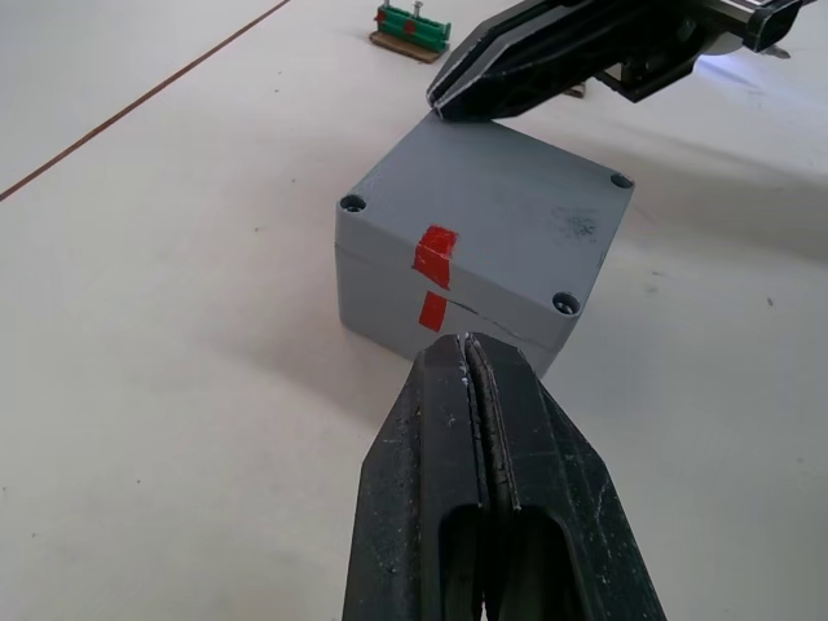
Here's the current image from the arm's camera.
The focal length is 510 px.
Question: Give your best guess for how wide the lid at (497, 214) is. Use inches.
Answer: approximately 2.9 inches

